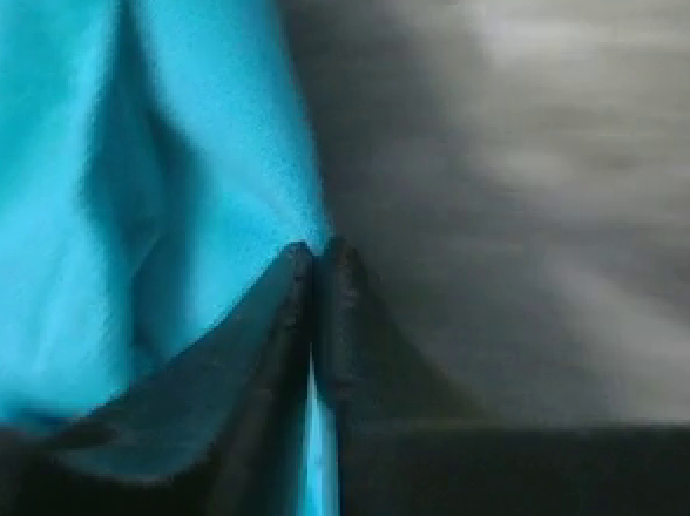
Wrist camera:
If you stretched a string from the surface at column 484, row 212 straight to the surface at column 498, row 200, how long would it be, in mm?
4
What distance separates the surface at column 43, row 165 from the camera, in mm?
191
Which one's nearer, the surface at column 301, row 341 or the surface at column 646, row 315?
surface at column 301, row 341
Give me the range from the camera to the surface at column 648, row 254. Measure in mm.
156
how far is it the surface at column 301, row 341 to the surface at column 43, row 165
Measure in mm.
104
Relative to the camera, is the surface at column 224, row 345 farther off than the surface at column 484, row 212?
No
